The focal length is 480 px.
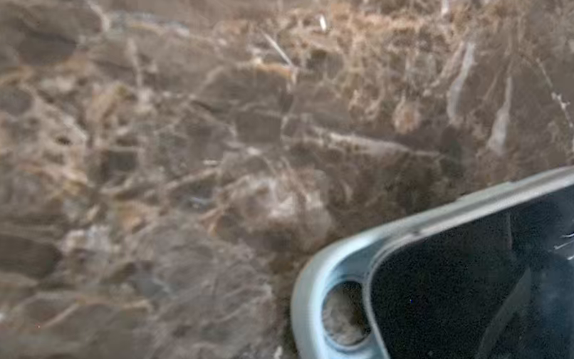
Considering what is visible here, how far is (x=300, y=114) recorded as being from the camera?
109 mm

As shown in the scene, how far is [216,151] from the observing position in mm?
101

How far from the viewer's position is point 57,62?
95mm

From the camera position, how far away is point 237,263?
0.10m

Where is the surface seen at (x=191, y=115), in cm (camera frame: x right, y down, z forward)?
(-1.7, -1.1, 10.1)

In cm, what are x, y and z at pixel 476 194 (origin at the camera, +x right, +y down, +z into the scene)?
(5.1, 0.4, 12.2)

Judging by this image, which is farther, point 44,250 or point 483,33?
point 483,33

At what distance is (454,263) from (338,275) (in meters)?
0.03

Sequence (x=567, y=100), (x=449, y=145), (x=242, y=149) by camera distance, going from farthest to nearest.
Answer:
(x=567, y=100) → (x=449, y=145) → (x=242, y=149)

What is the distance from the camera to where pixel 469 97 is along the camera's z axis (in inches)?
5.04

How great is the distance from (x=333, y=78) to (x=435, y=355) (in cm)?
6.2

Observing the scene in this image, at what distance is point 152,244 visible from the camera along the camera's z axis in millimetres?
93

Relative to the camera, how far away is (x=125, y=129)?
96mm

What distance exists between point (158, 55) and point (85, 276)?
41 mm

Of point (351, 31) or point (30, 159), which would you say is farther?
point (351, 31)

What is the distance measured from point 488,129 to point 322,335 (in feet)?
0.24

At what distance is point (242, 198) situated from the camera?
101mm

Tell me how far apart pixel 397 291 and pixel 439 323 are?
0.034 feet

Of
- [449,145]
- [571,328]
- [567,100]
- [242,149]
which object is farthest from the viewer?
[567,100]

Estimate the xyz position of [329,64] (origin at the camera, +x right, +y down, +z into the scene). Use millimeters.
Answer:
(11, -24, 114)

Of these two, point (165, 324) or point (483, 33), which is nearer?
point (165, 324)

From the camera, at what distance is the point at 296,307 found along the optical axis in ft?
0.32

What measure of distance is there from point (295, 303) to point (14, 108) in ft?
0.19
